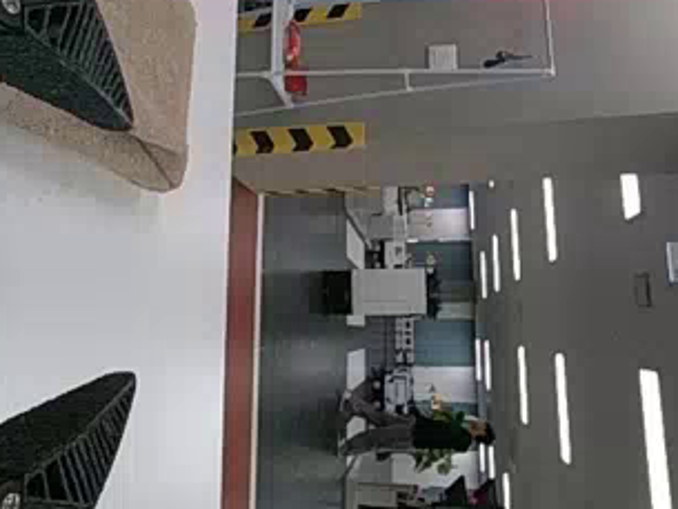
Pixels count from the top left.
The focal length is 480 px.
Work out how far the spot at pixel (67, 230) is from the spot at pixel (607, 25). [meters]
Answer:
2.44
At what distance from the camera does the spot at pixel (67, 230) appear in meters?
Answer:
0.34
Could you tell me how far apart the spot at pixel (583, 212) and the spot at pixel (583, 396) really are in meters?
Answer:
2.09
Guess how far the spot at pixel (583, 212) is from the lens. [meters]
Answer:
5.29
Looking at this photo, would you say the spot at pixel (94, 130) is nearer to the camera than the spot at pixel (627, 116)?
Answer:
Yes
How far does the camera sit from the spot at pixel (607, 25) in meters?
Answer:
2.11
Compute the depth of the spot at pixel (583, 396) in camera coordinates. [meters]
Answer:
5.53
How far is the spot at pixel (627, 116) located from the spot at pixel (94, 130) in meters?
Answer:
2.27
